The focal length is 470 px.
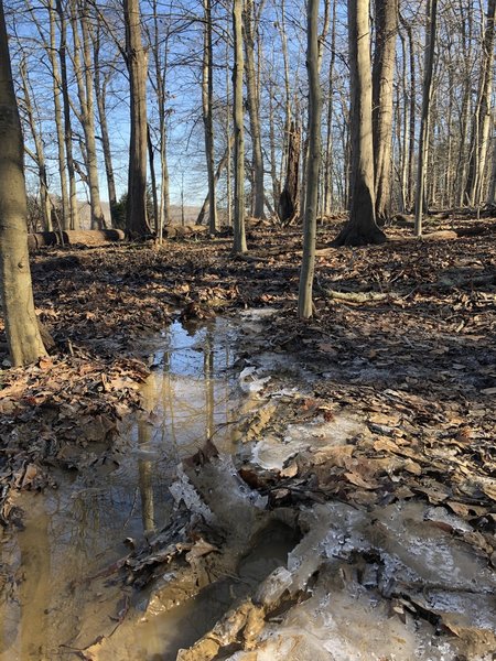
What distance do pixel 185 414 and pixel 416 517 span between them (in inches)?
91.5

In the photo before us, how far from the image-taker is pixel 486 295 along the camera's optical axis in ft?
22.6

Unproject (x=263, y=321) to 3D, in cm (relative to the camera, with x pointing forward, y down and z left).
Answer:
(702, -14, -24)

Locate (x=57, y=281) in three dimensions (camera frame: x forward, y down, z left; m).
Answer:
(9.52, -0.99, 3.84)

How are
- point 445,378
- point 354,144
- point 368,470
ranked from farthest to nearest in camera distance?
point 354,144, point 445,378, point 368,470

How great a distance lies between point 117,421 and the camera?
4090mm

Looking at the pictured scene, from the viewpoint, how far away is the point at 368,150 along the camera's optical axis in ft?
38.1

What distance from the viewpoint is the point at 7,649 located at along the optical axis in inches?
81.0

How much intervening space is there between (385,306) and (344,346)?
202 centimetres

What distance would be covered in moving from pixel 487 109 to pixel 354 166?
11208 mm

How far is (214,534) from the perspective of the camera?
8.75 ft

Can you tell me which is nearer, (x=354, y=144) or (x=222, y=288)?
(x=222, y=288)

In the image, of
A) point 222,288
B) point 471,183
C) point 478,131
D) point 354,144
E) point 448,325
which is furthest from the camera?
point 471,183

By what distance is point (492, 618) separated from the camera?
194cm

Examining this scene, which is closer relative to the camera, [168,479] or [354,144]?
[168,479]

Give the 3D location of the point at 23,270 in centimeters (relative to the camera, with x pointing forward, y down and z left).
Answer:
(468, -60, 223)

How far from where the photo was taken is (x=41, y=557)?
2.62 m

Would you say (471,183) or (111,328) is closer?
(111,328)

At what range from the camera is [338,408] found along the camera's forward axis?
4.02m

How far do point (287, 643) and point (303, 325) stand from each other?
4.59 metres

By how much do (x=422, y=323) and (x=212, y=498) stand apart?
14.0 ft

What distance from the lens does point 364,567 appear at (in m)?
2.26

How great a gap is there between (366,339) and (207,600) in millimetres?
4010
